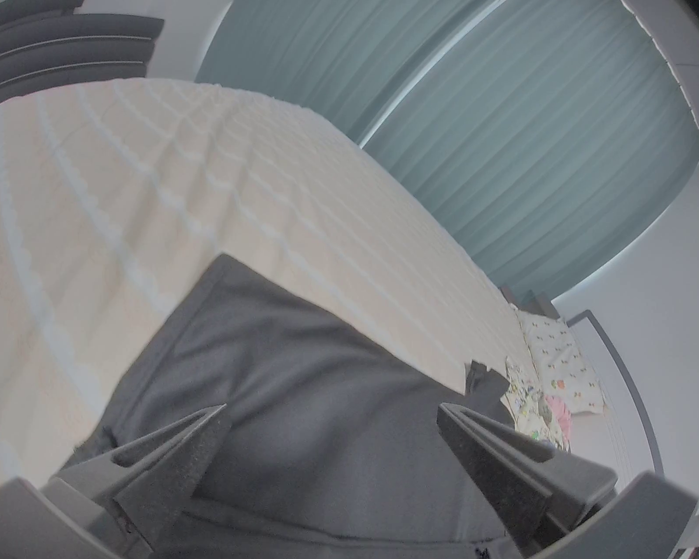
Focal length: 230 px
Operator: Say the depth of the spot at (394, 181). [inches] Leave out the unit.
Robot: 40.8
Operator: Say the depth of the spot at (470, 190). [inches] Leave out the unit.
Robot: 52.5
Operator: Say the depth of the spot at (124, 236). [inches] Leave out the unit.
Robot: 5.4
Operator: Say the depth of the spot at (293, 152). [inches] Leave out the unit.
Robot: 18.8
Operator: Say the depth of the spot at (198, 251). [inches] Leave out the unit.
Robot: 7.0
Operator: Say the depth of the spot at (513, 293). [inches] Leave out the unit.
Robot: 63.0
